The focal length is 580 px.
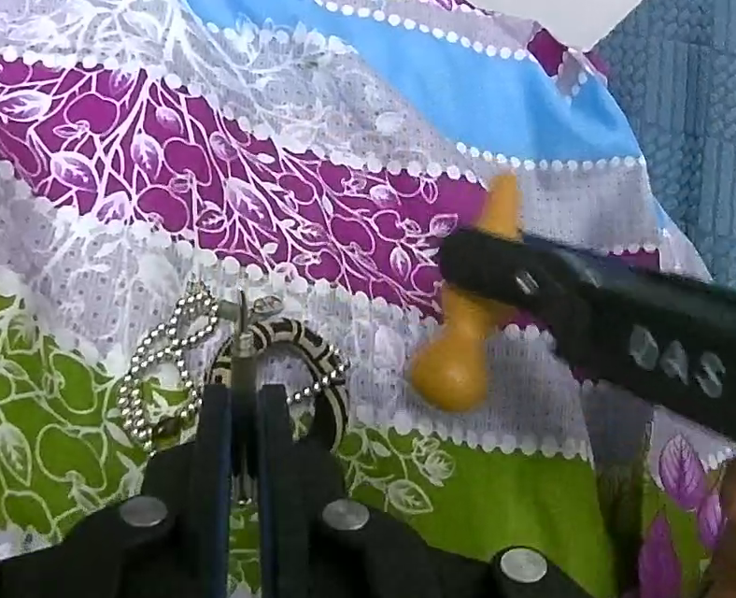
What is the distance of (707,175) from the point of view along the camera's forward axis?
34.1 centimetres

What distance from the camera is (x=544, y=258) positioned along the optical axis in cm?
14.7

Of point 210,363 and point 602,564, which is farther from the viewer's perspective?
point 602,564

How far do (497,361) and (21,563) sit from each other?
0.197m

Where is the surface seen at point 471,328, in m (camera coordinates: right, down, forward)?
(0.033, 0.009, 0.181)

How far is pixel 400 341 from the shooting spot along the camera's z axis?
22.1 cm

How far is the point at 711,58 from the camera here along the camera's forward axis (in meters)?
0.325

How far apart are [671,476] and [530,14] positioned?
1.526 ft

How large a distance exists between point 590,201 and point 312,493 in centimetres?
26.0

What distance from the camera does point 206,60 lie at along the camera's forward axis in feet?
0.722

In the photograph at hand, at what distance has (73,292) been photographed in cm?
16.0

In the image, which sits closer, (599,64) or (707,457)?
(707,457)

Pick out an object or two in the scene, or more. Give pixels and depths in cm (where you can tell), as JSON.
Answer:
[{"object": "silver ball chain", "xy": [160, 367]}, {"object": "thin metal clasp", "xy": [241, 334], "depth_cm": 18.0}, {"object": "floral cloth", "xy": [155, 162], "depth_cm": 18.5}, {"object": "black-and-cream patterned bangle", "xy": [323, 358]}, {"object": "orange gourd-shaped pendant", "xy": [449, 377], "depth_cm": 17.7}]

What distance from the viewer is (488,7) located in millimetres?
575

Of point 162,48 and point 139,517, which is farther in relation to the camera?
point 162,48

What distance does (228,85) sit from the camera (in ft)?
0.730

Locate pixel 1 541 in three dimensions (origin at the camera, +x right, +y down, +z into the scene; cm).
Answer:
(-7.7, 5.6, 10.0)

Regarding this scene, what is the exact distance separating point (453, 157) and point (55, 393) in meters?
0.185
